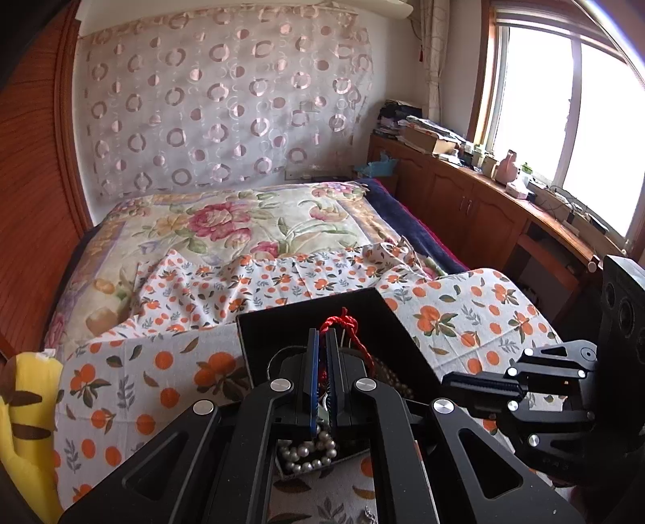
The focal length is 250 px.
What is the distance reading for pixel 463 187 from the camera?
4.069 feet

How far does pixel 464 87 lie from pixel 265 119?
5.196 ft

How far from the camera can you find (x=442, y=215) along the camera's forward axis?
144.6cm

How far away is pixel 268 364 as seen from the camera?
203 mm

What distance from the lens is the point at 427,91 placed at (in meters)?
1.475

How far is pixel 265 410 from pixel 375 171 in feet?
6.023

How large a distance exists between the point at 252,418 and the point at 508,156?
1.691 metres

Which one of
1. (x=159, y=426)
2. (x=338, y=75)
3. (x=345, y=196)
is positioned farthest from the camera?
(x=338, y=75)

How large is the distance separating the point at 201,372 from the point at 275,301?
42.8 centimetres

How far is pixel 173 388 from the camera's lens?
0.587ft

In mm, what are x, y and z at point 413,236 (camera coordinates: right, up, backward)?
(376, 154, -963)

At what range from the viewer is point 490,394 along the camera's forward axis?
10.8 cm

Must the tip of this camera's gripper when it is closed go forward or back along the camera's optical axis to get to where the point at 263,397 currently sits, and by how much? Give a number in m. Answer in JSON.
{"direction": "back", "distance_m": 0.059}

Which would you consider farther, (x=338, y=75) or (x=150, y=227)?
(x=338, y=75)

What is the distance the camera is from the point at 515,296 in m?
0.323

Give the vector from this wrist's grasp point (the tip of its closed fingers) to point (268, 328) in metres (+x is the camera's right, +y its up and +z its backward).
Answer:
(-0.045, -0.011, -0.070)

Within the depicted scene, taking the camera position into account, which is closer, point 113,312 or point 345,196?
point 113,312

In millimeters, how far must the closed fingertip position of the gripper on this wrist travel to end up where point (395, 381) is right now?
103

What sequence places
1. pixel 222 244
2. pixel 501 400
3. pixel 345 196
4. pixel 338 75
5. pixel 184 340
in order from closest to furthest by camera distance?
pixel 501 400 → pixel 184 340 → pixel 222 244 → pixel 345 196 → pixel 338 75

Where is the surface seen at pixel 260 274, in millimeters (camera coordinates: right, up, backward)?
(-180, -1, -706)

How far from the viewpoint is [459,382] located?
0.414 feet

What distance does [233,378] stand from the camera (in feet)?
0.652

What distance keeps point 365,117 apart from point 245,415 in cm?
224.1

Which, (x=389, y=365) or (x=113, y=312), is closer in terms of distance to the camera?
(x=389, y=365)

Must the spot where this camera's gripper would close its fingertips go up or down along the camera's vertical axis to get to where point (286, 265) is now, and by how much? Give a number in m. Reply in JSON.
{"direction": "up", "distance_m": 0.062}

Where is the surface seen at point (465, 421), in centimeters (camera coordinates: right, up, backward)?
(4.3, -4.4, -5.6)

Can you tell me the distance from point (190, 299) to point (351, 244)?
561 mm
